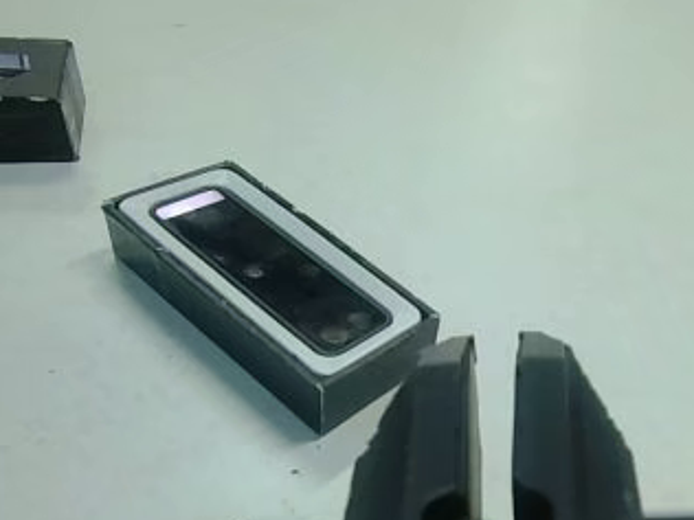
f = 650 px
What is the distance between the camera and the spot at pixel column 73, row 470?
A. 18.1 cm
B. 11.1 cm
A.
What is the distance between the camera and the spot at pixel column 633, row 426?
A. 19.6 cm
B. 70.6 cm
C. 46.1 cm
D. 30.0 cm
A.
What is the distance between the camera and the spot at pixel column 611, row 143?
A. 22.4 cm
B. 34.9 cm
B.
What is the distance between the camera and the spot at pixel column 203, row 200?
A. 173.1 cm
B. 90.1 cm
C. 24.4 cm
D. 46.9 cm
C.
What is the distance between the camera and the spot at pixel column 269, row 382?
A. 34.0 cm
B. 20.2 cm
B.
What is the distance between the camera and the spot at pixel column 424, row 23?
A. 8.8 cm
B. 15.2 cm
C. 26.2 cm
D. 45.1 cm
D.
